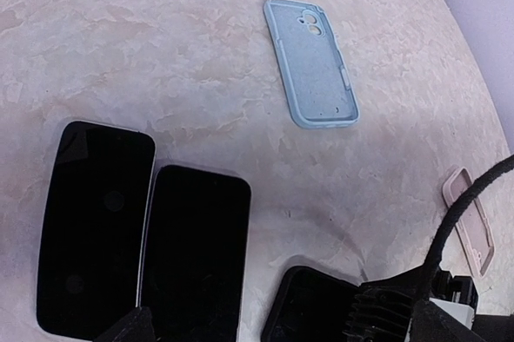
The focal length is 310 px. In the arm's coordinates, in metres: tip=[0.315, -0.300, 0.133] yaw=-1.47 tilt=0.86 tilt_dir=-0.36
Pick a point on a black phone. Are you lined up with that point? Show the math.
Black phone: at (194, 264)
Where the gripper would land if it went straight down: (203, 294)
Offset right in the image ≈ -0.006 m
Offset up in the image ≈ 0.021 m
Image right, in the arm's axes = (cos(yaw), sin(yaw)) = (cos(-1.47), sin(-1.47)) = (0.101, -0.995)
Image up, in the arm's axes = (-sin(yaw), cos(yaw)) = (0.995, 0.101)
Move = offset right * image right + offset up * image up = -0.006 * (0.101, -0.995) + 0.021 * (0.995, 0.101) = (0.020, 0.008) m
New position = tip + move = (0.315, -0.300) + (0.020, 0.008) = (0.335, -0.292) m
Length of the move = sqrt(0.020^2 + 0.008^2) = 0.022 m
Lined up (within 0.02 m)? 0.022 >= 0.02, so no
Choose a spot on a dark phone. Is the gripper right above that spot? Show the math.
Dark phone: at (308, 318)
Where the gripper would land if it went straight down: (203, 294)
Offset right in the image ≈ 0.081 m
Offset up in the image ≈ -0.023 m
Image right, in the arm's axes = (cos(yaw), sin(yaw)) = (cos(-1.47), sin(-1.47)) = (0.101, -0.995)
Image up, in the arm's axes = (-sin(yaw), cos(yaw)) = (0.995, 0.101)
Move = offset right * image right + offset up * image up = 0.081 * (0.101, -0.995) + (-0.023) * (0.995, 0.101) = (-0.015, -0.083) m
New position = tip + move = (0.315, -0.300) + (-0.015, -0.083) = (0.300, -0.383) m
Length of the move = sqrt((-0.015)^2 + (-0.083)^2) = 0.084 m
Lined up (within 0.02 m)? 0.084 >= 0.02, so no
